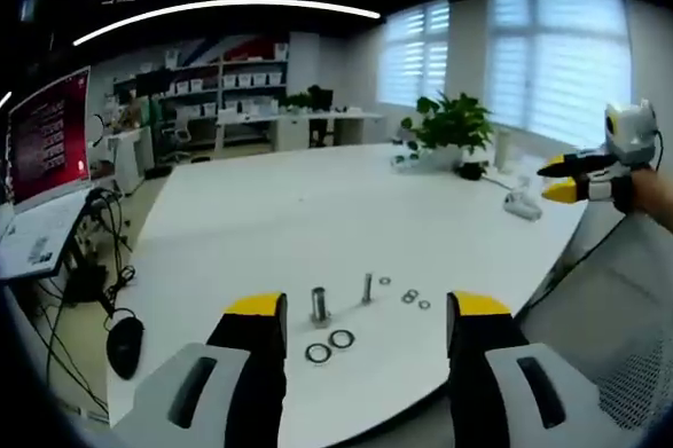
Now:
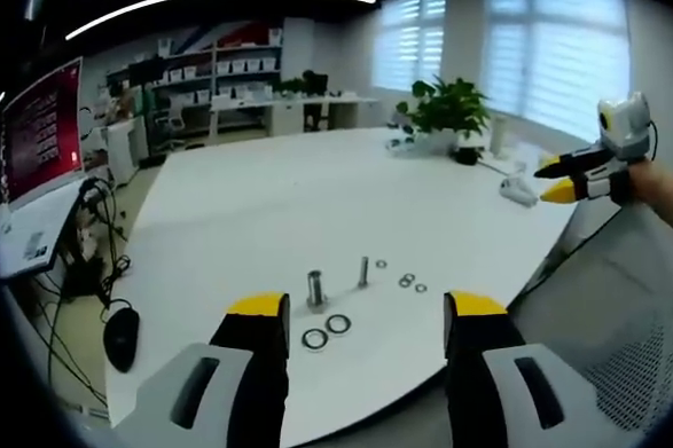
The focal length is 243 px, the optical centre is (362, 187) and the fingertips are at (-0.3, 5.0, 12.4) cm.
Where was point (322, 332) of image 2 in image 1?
[325, 346]
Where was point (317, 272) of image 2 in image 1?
[321, 289]
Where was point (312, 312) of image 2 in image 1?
[315, 327]
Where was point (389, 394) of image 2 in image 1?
[393, 407]
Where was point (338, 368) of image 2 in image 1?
[342, 381]
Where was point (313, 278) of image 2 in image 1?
[317, 295]
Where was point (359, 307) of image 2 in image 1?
[363, 323]
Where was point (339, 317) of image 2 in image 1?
[343, 333]
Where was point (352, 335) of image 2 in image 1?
[355, 349]
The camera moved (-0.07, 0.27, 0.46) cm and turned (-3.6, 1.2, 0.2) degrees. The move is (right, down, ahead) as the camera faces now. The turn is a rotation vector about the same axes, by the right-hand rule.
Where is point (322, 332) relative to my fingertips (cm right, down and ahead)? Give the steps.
In image 1: (325, 346)
Lens distortion: too large to triangulate
Estimated depth: about 28.2 cm
Right of the camera: about -5.3 cm
Down from the camera: about 19.5 cm
Offset = (right, down, depth) - fingertips = (-5.3, 19.5, 28.2) - (-0.3, 5.0, 12.4) = (-5.0, 14.5, 15.8) cm
Is that point where the fingertips would close? no
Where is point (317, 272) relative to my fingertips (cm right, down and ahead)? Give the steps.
In image 1: (321, 289)
Lens distortion: small
Without the rotation = (321, 289) rotated by (3.6, -1.2, -0.2) degrees = (317, 272)
Disparity in x = 317 - 317 = 0 px, too small to triangulate
Estimated depth: about 30.4 cm
Right of the camera: about -6.0 cm
Down from the camera: about 11.2 cm
Offset = (right, down, depth) - fingertips = (-6.0, 11.2, 30.4) - (-0.3, 5.0, 12.4) = (-5.7, 6.2, 18.0) cm
Is that point where the fingertips would close? no
